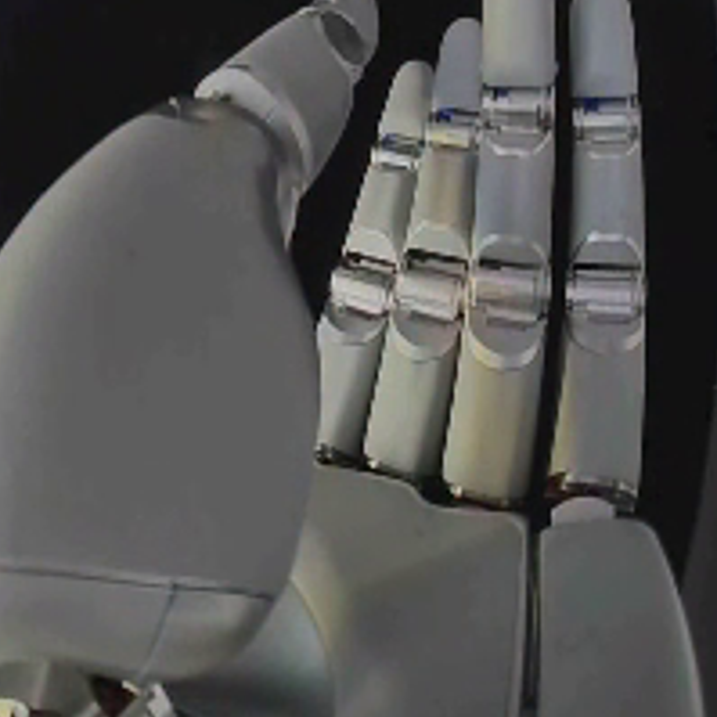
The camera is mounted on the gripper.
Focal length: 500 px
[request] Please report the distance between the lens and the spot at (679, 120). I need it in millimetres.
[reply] 448
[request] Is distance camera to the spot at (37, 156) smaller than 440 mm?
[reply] no
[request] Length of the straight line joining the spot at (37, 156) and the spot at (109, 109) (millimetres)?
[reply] 141
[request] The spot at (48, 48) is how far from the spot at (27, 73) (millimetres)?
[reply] 52
